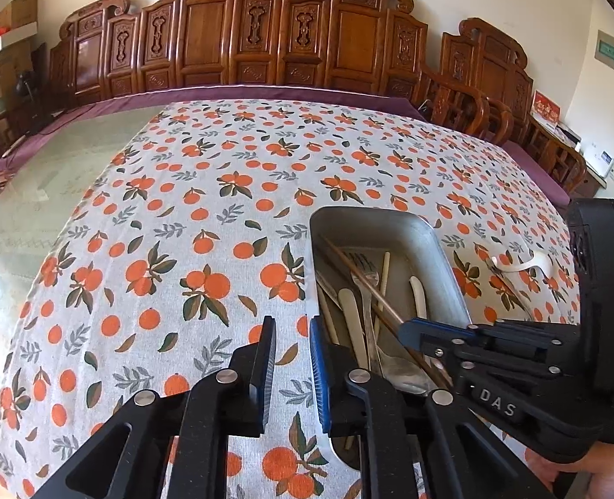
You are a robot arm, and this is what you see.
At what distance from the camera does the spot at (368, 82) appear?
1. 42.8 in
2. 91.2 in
1. 42.8 in
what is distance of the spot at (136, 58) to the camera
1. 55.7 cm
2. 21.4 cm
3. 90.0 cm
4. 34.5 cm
3. 90.0 cm
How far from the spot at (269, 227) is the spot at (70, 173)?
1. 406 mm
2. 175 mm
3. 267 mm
1. 406 mm
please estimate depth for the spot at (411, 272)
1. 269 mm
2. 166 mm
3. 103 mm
1. 269 mm
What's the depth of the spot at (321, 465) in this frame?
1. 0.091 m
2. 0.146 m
2. 0.146 m
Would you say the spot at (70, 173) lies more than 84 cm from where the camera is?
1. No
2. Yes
1. No
